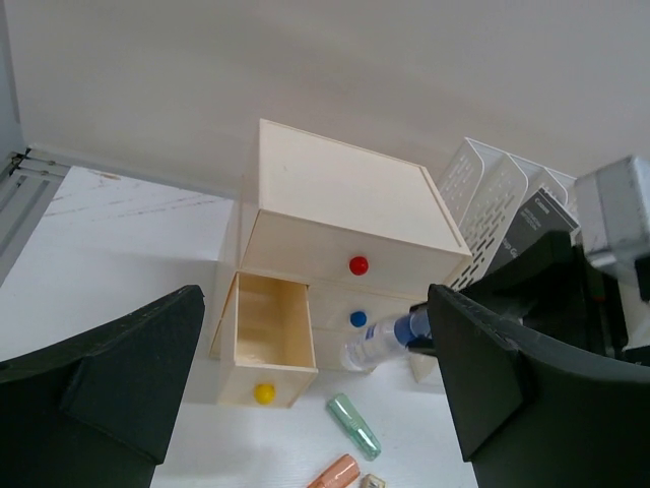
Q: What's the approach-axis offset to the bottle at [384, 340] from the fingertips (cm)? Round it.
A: about 5 cm
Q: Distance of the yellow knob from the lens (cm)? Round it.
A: about 35 cm
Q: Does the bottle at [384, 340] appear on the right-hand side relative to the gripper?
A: yes
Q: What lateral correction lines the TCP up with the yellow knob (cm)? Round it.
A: left by 5 cm
